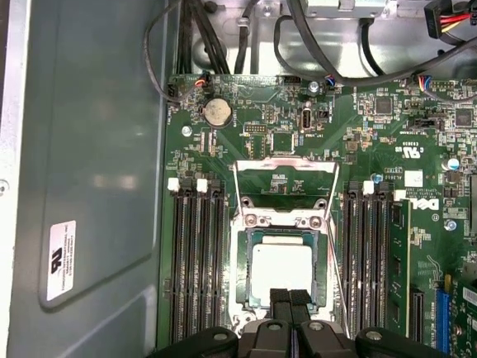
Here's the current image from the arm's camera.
right or left: where does the white label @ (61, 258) have to go to get to the circuit board @ (393, 138)?
Right.

For reaching the circuit board @ (393, 138), does the white label go up or down in the picture?
Up.

With the camera as the reference point, is the white label closer or farther than the circuit board @ (393, 138)?
Closer.

